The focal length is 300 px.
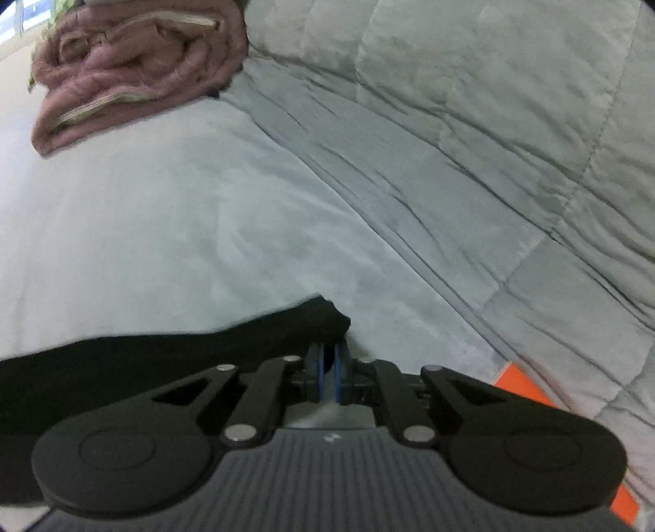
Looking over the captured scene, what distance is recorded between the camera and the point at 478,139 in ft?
0.82

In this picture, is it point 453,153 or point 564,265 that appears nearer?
point 564,265

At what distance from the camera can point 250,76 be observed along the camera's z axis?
55.4 cm

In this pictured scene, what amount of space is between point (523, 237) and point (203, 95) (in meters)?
0.71

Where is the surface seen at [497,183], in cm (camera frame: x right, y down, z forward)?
(15.8, -8.4, 24.8)

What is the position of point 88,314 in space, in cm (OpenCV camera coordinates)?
(-21.8, 3.8, 20.6)

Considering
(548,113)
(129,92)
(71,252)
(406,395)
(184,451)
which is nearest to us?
(184,451)

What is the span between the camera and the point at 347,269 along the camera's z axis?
0.27m

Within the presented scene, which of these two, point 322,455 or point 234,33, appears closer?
point 322,455

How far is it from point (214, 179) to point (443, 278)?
28.7 centimetres

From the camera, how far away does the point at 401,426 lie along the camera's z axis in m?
0.06

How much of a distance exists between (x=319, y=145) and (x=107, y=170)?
334mm

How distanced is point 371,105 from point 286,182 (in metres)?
0.15

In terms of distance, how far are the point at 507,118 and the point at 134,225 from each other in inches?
15.58

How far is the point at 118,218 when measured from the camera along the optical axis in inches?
11.36

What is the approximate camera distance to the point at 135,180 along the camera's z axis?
34.1 centimetres

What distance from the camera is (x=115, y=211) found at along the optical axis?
0.30 meters

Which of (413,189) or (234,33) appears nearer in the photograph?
(413,189)

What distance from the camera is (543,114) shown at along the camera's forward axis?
0.19 m

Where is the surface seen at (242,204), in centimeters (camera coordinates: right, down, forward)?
(-9.7, -7.5, 31.5)

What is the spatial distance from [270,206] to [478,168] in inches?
8.59

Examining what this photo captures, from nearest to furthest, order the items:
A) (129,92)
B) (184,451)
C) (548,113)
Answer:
(184,451) < (548,113) < (129,92)

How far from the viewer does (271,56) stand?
48.8 centimetres
